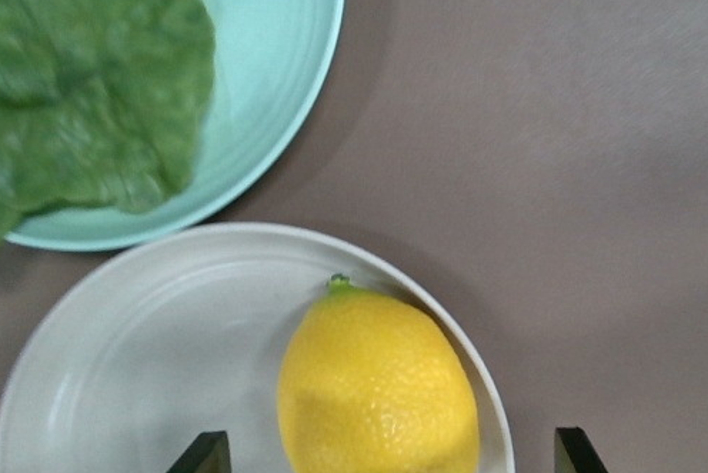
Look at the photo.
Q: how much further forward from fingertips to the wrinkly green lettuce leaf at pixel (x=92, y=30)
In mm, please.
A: 59 mm
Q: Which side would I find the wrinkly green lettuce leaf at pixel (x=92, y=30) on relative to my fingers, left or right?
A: left
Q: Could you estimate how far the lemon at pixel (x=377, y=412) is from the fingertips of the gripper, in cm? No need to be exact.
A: 1 cm
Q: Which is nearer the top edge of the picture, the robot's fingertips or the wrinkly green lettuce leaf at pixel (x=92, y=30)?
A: the wrinkly green lettuce leaf at pixel (x=92, y=30)
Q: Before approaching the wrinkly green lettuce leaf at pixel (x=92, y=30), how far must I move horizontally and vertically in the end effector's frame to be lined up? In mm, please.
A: left by 116 mm, up by 131 mm
